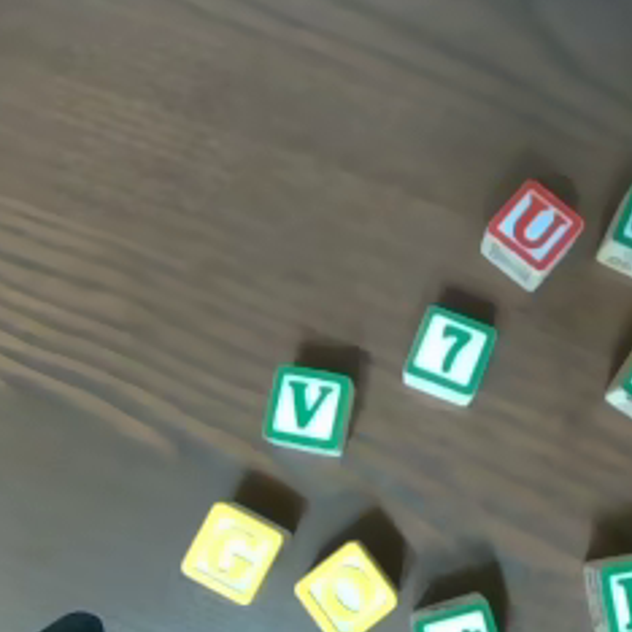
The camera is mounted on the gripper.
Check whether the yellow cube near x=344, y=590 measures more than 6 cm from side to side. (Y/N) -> N
